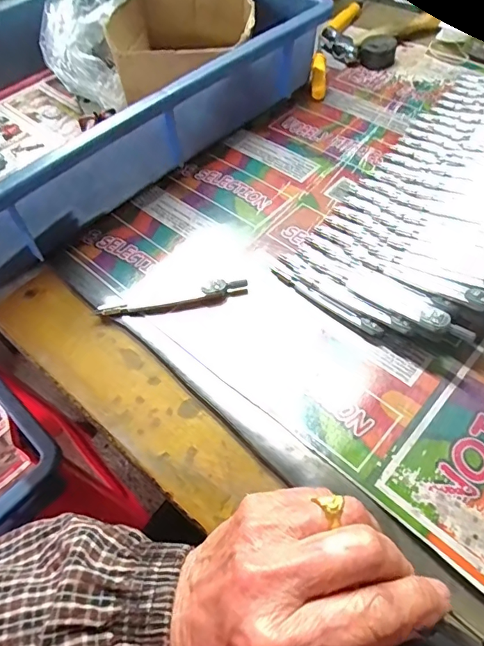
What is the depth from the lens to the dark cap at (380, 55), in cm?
52.0
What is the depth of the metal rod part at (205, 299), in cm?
33.9
